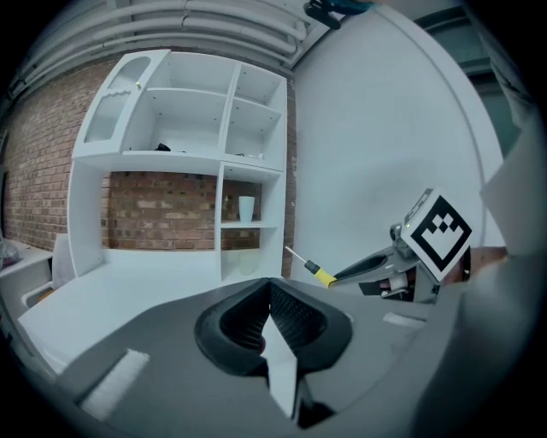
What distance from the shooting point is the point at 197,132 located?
0.607 metres

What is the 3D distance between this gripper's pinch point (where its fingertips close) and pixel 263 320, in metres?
0.042

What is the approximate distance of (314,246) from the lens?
0.866 m

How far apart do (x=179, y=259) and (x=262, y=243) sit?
48.4cm

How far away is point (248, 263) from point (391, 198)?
2.413ft

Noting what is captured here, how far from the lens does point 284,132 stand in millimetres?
584

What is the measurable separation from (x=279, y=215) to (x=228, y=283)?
0.379 m

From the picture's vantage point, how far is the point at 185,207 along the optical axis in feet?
2.226

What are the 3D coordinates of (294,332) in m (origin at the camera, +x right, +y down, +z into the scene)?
(0.016, 0.082, 0.074)

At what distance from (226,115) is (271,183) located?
38.9 centimetres

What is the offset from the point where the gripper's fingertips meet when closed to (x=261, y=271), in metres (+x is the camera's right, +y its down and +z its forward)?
(-0.065, 0.220, 0.521)

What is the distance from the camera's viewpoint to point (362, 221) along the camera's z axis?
23.25 inches

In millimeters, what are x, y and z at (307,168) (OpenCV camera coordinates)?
(266, -385, 926)

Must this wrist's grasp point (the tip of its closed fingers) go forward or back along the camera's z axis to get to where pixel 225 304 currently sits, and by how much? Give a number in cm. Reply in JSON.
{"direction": "back", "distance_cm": 4.5}

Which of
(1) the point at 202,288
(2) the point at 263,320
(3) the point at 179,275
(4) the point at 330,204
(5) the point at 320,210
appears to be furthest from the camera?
(5) the point at 320,210

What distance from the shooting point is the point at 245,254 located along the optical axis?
2.494 feet

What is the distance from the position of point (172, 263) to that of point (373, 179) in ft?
3.752

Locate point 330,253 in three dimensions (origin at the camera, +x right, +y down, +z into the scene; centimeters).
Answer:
(36.7, 22.3, 75.9)

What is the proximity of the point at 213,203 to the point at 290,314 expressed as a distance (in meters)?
0.788

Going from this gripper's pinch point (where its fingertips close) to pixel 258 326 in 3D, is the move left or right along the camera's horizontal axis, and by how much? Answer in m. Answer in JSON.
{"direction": "left", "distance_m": 0.019}

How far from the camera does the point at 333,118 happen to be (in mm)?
691

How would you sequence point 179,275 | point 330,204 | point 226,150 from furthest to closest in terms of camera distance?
point 330,204 → point 226,150 → point 179,275

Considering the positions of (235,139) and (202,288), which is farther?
(235,139)

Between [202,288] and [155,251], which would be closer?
[202,288]

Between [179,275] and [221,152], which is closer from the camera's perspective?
[221,152]

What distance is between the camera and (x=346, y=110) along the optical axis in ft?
1.976

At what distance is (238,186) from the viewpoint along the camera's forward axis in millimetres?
812
